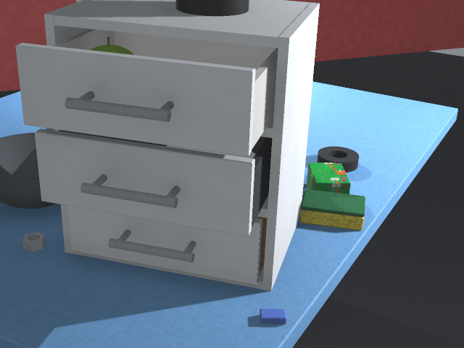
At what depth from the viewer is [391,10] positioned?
16.087ft

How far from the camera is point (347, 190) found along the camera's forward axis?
0.994m

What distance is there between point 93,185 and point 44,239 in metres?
0.230

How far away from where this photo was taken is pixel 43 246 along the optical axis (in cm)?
86.5

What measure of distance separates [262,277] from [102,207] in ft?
0.707

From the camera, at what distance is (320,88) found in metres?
1.543

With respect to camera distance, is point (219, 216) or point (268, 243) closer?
point (219, 216)

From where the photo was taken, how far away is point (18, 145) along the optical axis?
1.040m

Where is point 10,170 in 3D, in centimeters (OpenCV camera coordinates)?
(-34.8, -0.6, 102.8)

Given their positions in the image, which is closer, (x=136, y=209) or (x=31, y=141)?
(x=136, y=209)

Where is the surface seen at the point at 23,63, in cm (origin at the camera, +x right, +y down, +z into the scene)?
(-21.1, -11.2, 66.0)

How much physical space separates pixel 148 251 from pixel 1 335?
0.183m

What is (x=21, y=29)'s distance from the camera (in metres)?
3.850

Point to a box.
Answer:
(328, 177)

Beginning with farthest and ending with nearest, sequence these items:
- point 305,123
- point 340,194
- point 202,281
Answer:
point 340,194 → point 305,123 → point 202,281

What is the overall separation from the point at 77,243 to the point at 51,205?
165mm

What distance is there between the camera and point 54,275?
81.2 cm

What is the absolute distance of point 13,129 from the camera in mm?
1245
